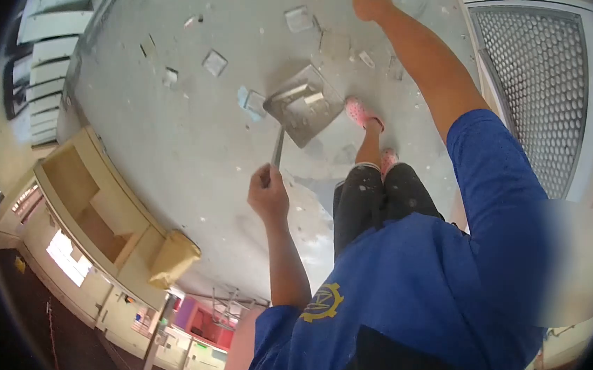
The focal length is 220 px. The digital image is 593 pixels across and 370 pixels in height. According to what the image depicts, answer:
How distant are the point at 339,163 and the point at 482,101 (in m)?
1.104

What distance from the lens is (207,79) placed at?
3.576ft

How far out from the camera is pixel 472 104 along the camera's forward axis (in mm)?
174

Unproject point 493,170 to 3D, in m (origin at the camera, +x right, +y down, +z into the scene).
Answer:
(0.177, -0.008, 0.134)

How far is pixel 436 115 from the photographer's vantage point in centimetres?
21.8

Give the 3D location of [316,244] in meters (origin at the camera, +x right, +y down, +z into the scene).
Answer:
(0.172, 0.533, 1.865)

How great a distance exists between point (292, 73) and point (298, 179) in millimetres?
666

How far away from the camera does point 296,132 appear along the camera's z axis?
1.169 metres

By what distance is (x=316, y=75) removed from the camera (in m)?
0.978

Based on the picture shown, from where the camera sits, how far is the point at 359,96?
99.7 cm

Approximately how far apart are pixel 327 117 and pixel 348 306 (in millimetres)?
993

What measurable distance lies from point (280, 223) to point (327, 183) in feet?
3.396

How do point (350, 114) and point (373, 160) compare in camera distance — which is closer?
point (373, 160)

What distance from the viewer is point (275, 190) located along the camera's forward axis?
395mm

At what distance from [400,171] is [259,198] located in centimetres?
63.7

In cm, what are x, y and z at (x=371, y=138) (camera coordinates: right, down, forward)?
(35.8, -22.2, 97.8)

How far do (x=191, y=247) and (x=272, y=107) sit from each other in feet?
6.737

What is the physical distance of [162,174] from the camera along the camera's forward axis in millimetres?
1639

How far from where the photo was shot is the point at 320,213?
1.615 meters

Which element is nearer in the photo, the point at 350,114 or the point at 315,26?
the point at 315,26
